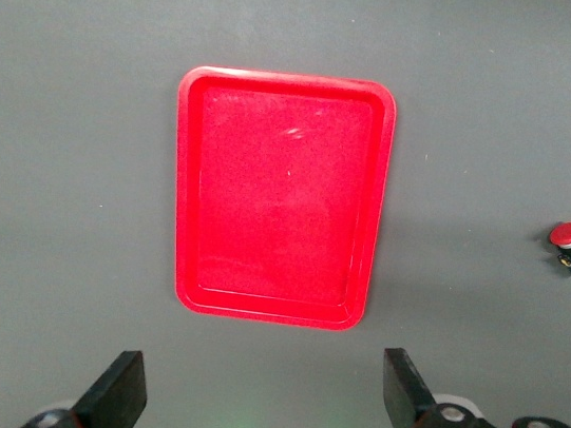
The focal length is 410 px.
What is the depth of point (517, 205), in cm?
53.0
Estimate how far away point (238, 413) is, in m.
0.665
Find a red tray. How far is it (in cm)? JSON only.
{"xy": [286, 79], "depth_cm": 49.8}
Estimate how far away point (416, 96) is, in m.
0.503
